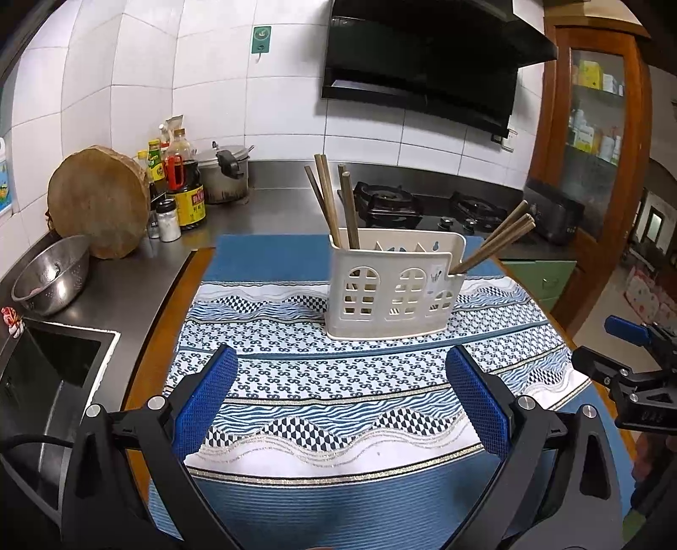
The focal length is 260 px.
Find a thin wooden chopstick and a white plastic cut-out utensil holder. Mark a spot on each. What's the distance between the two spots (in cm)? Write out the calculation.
Thin wooden chopstick: at (356, 241), depth ≈ 28.9 cm
White plastic cut-out utensil holder: at (393, 287), depth ≈ 31.5 cm
Offset across the image ≈ 7.1 cm
Depth offset = 31.5 - 28.9 = 2.6 cm
Straight-line distance = √(offset across the image² + depth offset²) = √(7.1² + 2.6²) = 7.6 cm
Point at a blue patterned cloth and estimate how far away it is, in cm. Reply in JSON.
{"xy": [337, 444], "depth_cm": 23.5}
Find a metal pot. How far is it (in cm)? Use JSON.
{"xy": [224, 166], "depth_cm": 68.7}
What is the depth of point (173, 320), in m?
0.356
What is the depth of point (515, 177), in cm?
115.6
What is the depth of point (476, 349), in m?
0.358
